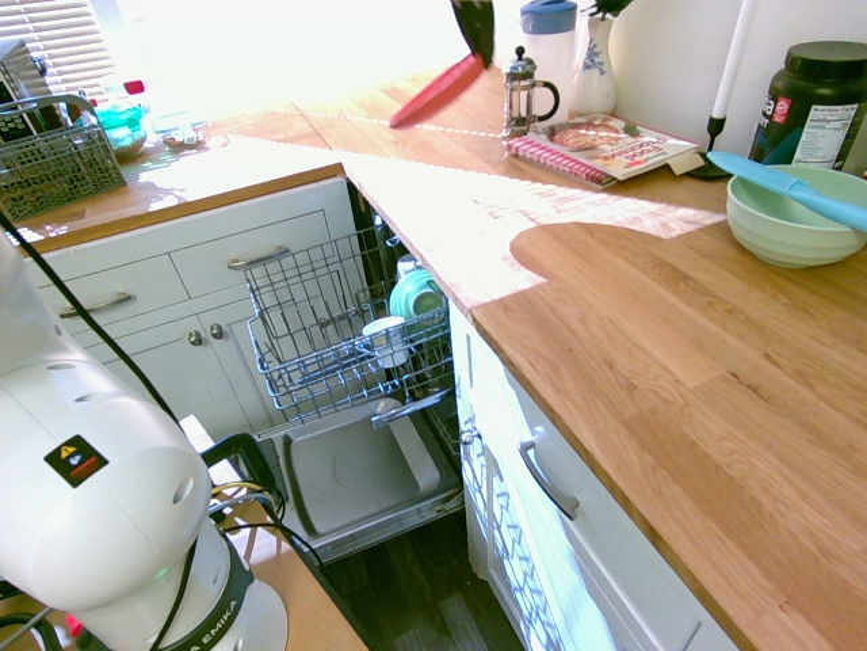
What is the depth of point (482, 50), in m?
0.690
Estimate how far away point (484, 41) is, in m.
0.678
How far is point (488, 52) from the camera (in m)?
0.699
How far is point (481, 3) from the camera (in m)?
0.638
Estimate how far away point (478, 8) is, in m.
0.641
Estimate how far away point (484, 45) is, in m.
0.682
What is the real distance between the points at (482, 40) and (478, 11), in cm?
3.7
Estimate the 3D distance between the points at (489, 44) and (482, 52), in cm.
1.5
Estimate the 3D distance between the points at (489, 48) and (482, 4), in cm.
6.2
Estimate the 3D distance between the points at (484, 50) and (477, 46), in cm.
1.0
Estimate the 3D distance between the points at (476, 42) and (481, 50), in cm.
1.2
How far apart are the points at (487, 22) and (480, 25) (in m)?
0.014
